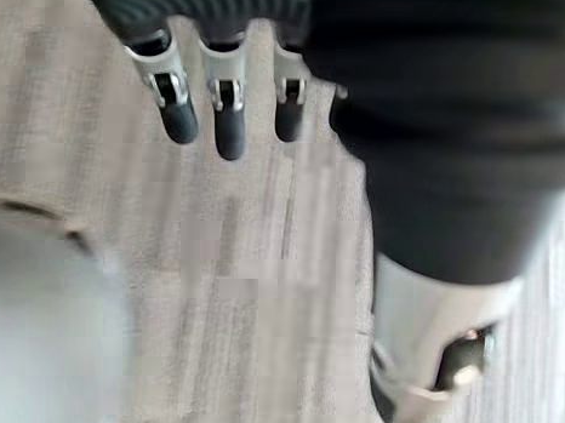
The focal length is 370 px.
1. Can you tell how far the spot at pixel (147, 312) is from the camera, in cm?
60 centimetres
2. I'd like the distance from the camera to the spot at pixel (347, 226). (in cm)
87 centimetres
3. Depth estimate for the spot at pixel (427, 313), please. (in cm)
7 centimetres
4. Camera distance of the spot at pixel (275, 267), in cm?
75 centimetres
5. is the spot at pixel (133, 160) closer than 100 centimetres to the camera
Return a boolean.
True
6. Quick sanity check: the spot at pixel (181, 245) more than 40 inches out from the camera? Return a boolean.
False
